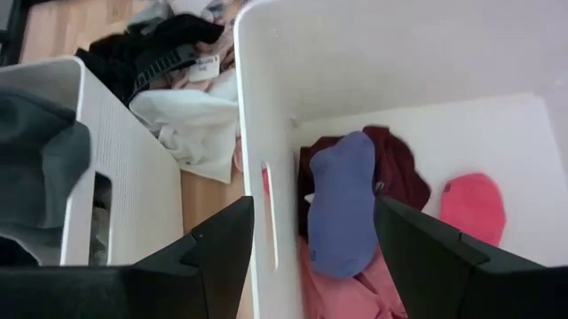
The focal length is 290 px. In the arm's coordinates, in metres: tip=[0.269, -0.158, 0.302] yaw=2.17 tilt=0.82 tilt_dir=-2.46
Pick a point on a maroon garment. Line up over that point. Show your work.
Maroon garment: at (403, 185)
Where the gripper would land: (316, 268)
Error right in the picture ~ 0.107 m
Error up in the picture ~ 0.096 m
Picture right, in the arm's axes = (cos(yaw), sin(yaw)) = (cos(2.17), sin(2.17)) = (-0.564, 0.826)
Picture up, in the arm's axes = (-sin(yaw), cos(yaw)) = (-0.826, -0.564)
Move = error right * picture right + error up * picture up = 0.107 * (-0.564, 0.826) + 0.096 * (-0.826, -0.564) = (-0.140, 0.034) m
New position = tip + move = (0.269, -0.158) + (-0.140, 0.034) = (0.129, -0.124) m
Distance to move = sqrt((-0.140)**2 + 0.034**2) = 0.144 m
Already lined up (within 0.02 m)? 0.144 >= 0.02, so no
